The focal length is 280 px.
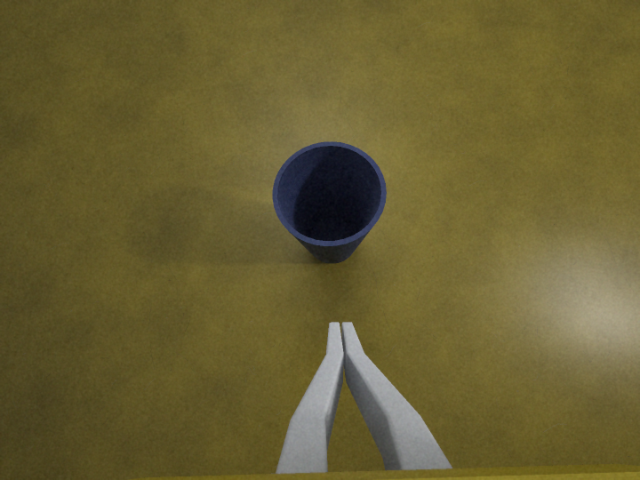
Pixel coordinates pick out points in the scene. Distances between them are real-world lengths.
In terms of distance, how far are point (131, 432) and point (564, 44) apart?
56.9cm

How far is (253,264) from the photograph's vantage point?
10.31 inches

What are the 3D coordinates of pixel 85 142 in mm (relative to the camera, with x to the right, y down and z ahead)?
(-260, -108, 311)

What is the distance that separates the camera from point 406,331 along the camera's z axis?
0.781 feet

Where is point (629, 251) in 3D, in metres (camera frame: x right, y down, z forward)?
(0.271, 0.010, 0.245)

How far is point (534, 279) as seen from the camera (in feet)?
0.797

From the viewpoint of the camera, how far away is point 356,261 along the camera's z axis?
0.257 m

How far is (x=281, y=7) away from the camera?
34.8cm

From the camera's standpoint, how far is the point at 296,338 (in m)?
0.242

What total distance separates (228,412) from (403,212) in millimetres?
230

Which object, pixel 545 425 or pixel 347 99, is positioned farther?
pixel 347 99

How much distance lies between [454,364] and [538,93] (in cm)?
28.8

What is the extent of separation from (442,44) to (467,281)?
26.9 cm

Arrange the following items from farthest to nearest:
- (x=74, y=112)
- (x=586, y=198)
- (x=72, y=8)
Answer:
1. (x=72, y=8)
2. (x=74, y=112)
3. (x=586, y=198)

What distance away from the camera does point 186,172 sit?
0.960 feet

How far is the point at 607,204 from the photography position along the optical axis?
25.7 centimetres

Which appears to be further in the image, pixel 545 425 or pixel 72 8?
pixel 72 8
